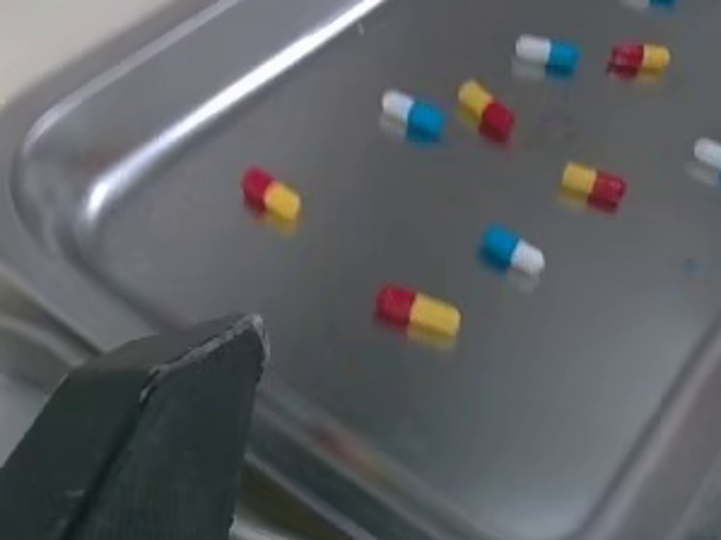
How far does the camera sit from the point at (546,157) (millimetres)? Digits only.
294
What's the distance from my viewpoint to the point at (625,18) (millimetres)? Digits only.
341
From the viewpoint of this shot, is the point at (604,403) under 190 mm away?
no
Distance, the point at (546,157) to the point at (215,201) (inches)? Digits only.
4.0
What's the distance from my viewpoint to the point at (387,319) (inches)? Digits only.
10.0
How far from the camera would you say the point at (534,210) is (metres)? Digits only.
0.280
